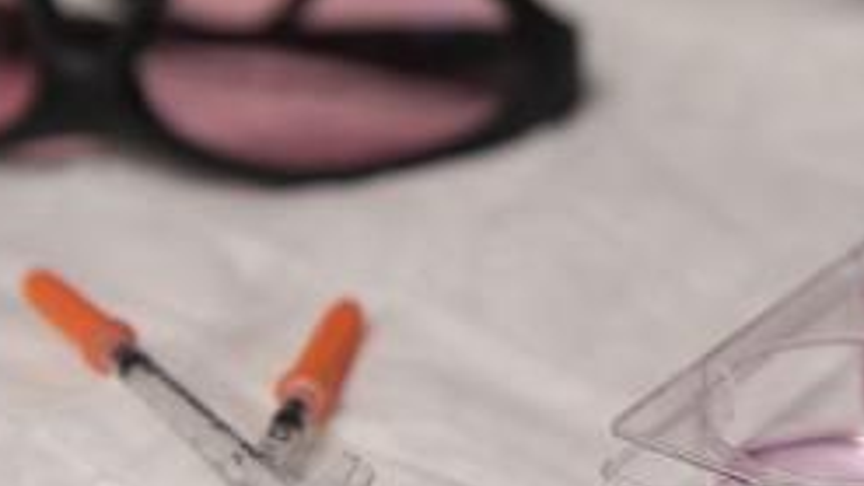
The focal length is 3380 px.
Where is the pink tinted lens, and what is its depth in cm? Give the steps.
Position in the image: (323, 54)
Edge pixels: (141, 57), (501, 54)
Size in pixels = sqrt((501 - 141)^2 + (57 - 54)^2) = 360 px
Physical size ≈ 6.2 cm
Distance from the camera = focal length * physical size / size in pixels = 3380 * 6.2 / 360 = 58.2 cm
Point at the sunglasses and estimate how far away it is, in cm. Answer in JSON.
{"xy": [190, 40], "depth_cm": 56.8}
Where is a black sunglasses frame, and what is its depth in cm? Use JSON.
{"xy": [113, 50], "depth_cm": 56.0}
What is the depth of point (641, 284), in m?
0.531
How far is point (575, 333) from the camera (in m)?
0.517
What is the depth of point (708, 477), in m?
0.469
